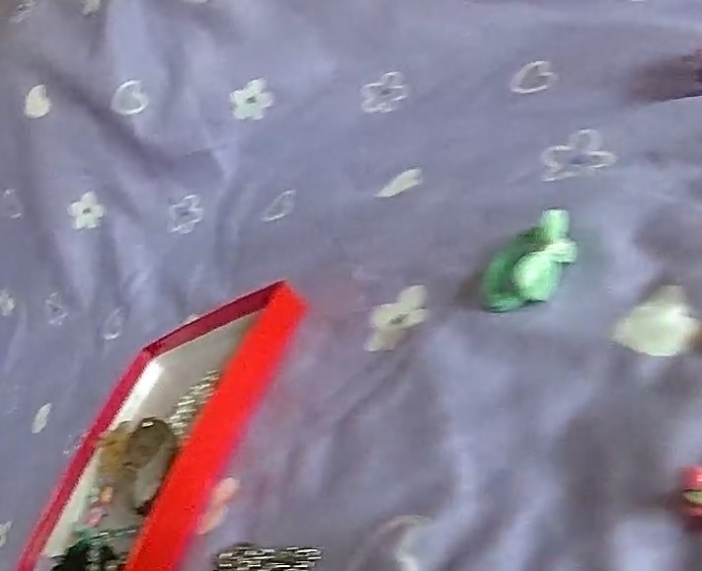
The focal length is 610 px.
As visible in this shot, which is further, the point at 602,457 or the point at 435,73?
the point at 435,73

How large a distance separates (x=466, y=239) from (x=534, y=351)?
0.110m

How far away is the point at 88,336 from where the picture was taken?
0.674m

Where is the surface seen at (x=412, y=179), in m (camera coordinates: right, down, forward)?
(0.043, -0.079, 0.445)

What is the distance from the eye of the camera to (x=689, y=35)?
1.279 feet

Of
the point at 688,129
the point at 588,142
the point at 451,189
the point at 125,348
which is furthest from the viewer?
the point at 125,348

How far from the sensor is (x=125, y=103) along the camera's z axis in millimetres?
619

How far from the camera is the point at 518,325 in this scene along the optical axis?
264mm

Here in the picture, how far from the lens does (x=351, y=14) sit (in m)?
0.565

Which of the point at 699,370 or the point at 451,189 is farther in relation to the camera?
the point at 451,189

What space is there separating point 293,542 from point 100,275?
0.524 meters

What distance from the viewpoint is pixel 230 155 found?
2.037 feet

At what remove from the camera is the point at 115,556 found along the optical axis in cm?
33.0

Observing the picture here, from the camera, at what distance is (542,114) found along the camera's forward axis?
41.6cm

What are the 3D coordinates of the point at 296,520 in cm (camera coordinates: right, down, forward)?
(-2.7, 10.4, 26.0)

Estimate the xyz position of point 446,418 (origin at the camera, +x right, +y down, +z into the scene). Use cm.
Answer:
(4.0, 5.5, 24.7)

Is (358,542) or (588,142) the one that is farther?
(588,142)

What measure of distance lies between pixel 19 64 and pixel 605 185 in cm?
67.5

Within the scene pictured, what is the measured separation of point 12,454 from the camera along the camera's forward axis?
0.632m

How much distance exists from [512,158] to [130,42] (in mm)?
458

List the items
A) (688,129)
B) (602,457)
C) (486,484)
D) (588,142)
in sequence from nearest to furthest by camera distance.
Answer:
(602,457), (486,484), (688,129), (588,142)

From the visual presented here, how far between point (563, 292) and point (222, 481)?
0.685ft

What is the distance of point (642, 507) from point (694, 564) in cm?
2.9
